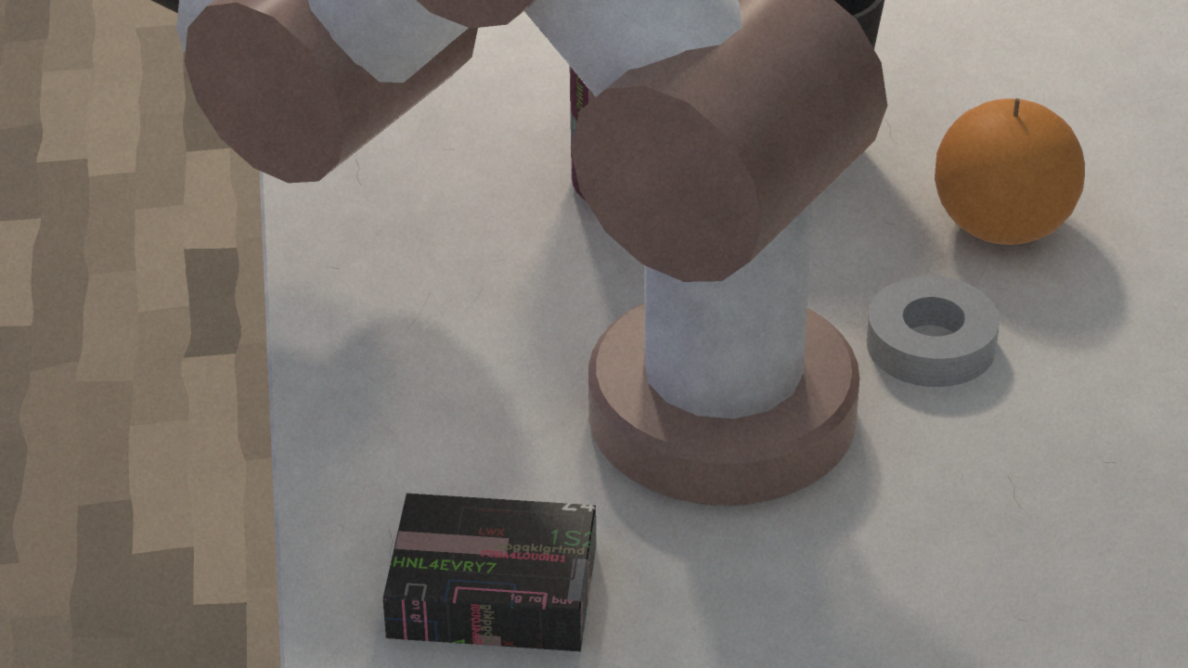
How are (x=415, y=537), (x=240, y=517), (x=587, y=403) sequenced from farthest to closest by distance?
(x=240, y=517)
(x=587, y=403)
(x=415, y=537)

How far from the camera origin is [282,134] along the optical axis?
4.560 feet

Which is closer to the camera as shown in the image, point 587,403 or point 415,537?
point 415,537

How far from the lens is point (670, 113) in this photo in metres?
1.221

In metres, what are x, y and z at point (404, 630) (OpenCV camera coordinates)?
(-0.087, 0.136, 1.278)

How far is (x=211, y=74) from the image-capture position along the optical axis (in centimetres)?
139.7

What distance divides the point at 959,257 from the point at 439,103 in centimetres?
32.2

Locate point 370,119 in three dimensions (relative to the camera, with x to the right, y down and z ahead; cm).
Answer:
(-11.1, -10.7, 137.9)

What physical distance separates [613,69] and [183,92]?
1596 millimetres

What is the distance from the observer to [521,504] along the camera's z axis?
131.2 cm

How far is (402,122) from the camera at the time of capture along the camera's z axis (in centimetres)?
159.9

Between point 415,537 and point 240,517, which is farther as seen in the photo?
point 240,517

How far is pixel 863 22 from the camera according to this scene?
1.490m

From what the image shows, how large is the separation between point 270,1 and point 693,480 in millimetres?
311

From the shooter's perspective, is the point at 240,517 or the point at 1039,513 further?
the point at 240,517

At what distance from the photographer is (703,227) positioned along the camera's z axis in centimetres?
124.9

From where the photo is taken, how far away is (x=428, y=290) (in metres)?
1.480

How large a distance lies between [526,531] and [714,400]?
11.6 cm

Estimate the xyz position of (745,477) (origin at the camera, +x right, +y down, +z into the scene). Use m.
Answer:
(0.073, 0.069, 1.334)

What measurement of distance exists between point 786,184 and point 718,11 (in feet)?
0.280

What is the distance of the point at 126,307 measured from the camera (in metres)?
2.524

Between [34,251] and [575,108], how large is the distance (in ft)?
3.952

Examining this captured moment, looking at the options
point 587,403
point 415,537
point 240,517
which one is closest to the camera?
point 415,537
